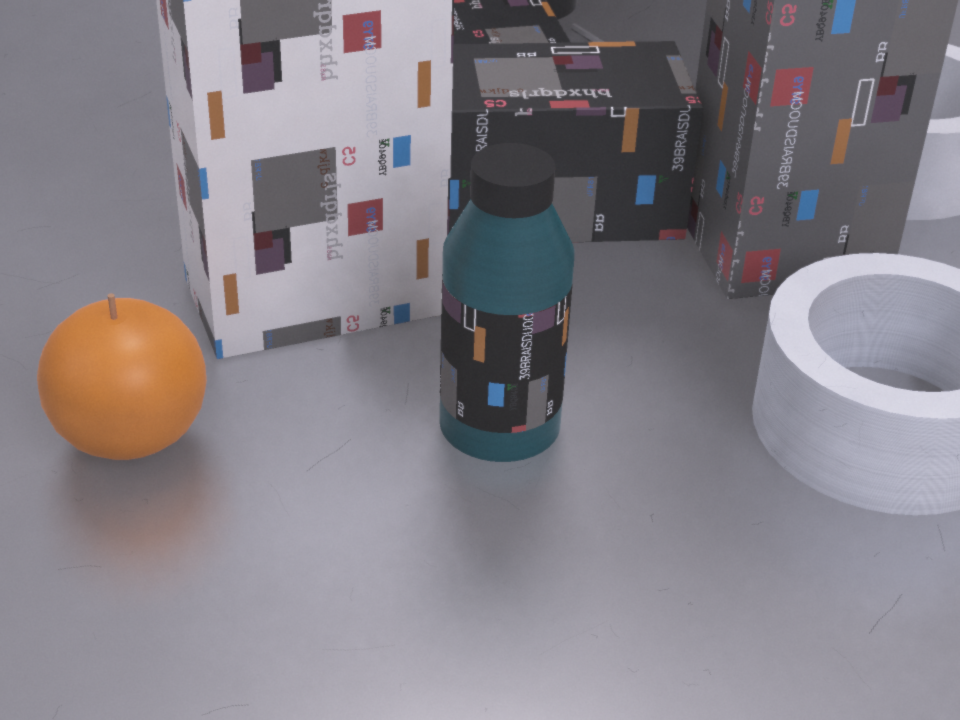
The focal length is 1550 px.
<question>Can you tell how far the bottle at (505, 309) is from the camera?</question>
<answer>55.8 centimeters</answer>
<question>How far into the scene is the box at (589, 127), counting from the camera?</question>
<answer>68.8 centimeters</answer>
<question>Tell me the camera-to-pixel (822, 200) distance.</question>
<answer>67.0 centimeters</answer>
